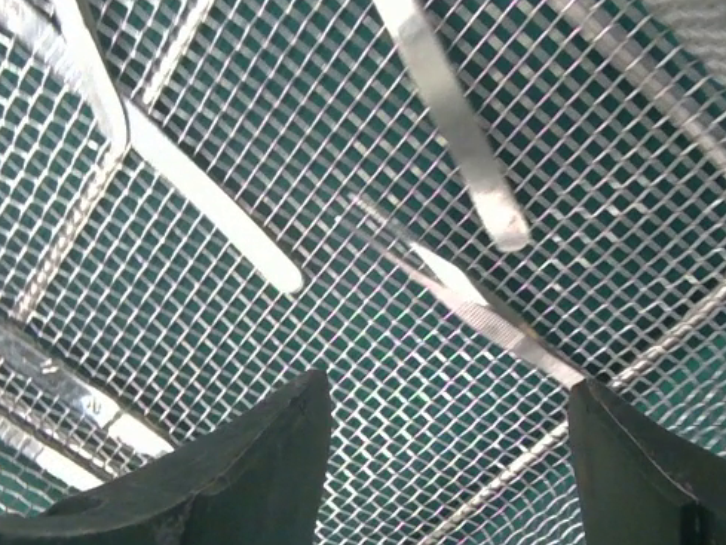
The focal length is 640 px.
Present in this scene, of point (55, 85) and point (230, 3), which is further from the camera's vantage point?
point (55, 85)

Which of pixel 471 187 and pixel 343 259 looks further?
pixel 343 259

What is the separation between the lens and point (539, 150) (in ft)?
0.52

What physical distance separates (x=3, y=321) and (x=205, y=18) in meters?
0.12

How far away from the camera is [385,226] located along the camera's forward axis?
17.6cm

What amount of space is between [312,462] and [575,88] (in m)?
0.10

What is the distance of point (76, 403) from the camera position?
223 mm

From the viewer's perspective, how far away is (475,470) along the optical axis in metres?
0.20

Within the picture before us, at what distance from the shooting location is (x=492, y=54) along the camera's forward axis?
153 millimetres

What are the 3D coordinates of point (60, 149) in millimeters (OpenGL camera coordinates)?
(-81, 33, -191)

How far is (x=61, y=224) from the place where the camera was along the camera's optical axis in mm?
199

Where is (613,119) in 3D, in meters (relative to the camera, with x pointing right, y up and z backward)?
(0.061, 0.037, -0.152)

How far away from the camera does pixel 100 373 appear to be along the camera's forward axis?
0.22 m

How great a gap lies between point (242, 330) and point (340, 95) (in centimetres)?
7.7

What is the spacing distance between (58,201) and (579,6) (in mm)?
151

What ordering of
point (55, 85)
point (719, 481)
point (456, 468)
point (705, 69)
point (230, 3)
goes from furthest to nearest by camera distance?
1. point (456, 468)
2. point (55, 85)
3. point (230, 3)
4. point (705, 69)
5. point (719, 481)

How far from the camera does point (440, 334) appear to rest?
0.609 ft

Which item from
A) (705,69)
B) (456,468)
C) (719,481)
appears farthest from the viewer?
(456,468)

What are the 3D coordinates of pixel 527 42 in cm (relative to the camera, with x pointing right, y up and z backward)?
(3.9, 5.4, -15.0)

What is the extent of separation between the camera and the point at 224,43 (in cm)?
16.8

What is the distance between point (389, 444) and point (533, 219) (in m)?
0.09

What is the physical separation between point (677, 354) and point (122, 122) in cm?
16.3

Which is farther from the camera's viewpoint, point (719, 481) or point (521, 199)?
point (521, 199)
